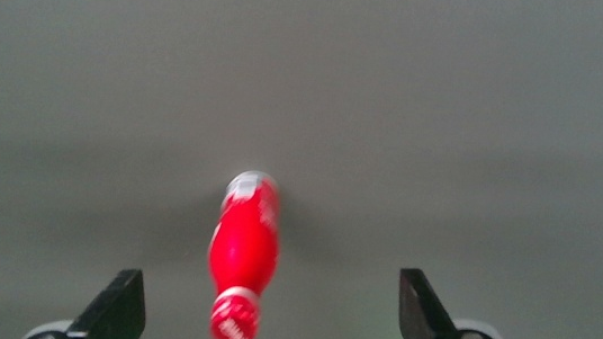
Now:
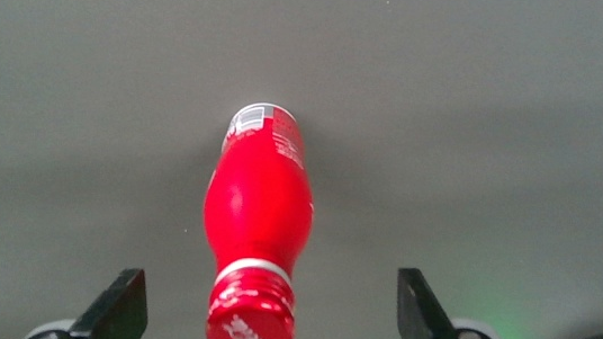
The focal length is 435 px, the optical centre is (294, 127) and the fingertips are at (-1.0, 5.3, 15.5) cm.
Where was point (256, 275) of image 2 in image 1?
[241, 298]
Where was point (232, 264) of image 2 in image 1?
[226, 290]
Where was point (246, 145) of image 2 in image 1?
[239, 211]
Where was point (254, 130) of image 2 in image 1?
[245, 197]
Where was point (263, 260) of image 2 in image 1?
[246, 289]
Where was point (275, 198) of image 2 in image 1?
[254, 252]
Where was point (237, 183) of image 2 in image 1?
[232, 239]
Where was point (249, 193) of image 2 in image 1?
[240, 244]
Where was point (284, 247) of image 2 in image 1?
[257, 282]
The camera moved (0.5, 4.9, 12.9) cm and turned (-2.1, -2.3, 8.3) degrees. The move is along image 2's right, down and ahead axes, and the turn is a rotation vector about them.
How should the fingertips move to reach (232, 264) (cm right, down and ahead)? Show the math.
Match in image 1: (226, 290)
Lens distortion: small
Corrected for the turn = (226, 290) rotated by (2.1, 2.3, -8.3) degrees = (267, 278)
Parallax in x = 267 - 232 = 35 px
Pixels from centre = 267 - 294 = -27 px
Depth = (focal length * move right - pixels from centre * move ahead) / parallax = (435 * 0.5 - (-27) * 12.9) / 35 = (217.5 - (-348.3)) / 35 = 565.8 / 35 = 16.2 cm
Right of the camera = (x - centre x) * depth / focal length = (232 - 294) * 16.2 / 435 = -2.3 cm
Down from the camera = (y - centre y) * depth / focal length = (264 - 127) * 16.2 / 435 = 5.1 cm
Offset = (right, down, depth) - fingertips = (-2.3, 5.1, 16.2) - (-1.0, 5.3, 15.5) = (-1.3, -0.2, 0.7) cm
Between the fingers? maybe
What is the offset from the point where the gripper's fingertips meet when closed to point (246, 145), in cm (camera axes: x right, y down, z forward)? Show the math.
Match in image 1: (239, 211)
Lens distortion: small
Corrected for the turn = (239, 211) rotated by (2.1, 2.3, -8.3) degrees = (268, 200)
Parallax in y = 200 - 145 = 55 px
Pixels from centre = 200 - 127 = 73 px
Depth = (focal length * move down - pixels from centre * move ahead) / parallax = (435 * 4.9 - 73 * 12.9) / 55 = (2131.5 - 941.7) / 55 = 1189.8 / 55 = 21.6 cm
Right of the camera = (x - centre x) * depth / focal length = (246 - 294) * 21.6 / 435 = -2.4 cm
Down from the camera = (y - centre y) * depth / focal length = (145 - 127) * 21.6 / 435 = 0.9 cm
Offset = (right, down, depth) - fingertips = (-2.4, 0.9, 21.6) - (-1.0, 5.3, 15.5) = (-1.4, -4.4, 6.1) cm
Between the fingers? no
